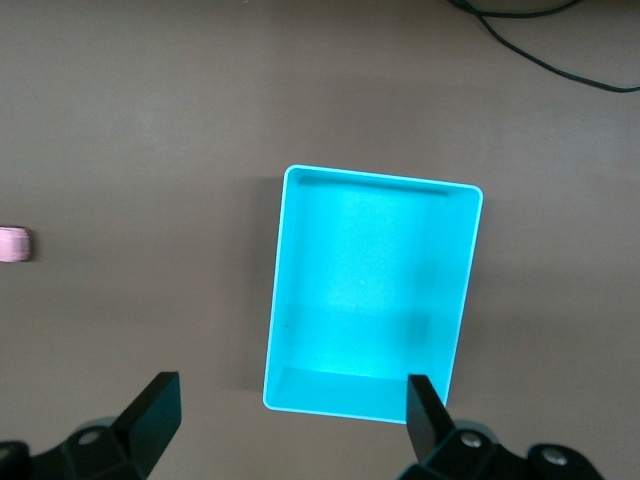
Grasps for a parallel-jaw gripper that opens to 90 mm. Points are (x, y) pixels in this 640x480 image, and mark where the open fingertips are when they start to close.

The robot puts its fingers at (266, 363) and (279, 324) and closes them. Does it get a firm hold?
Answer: No

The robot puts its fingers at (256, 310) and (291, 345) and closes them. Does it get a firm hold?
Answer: Yes

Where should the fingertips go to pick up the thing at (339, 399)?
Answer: [[257, 329], [287, 359]]

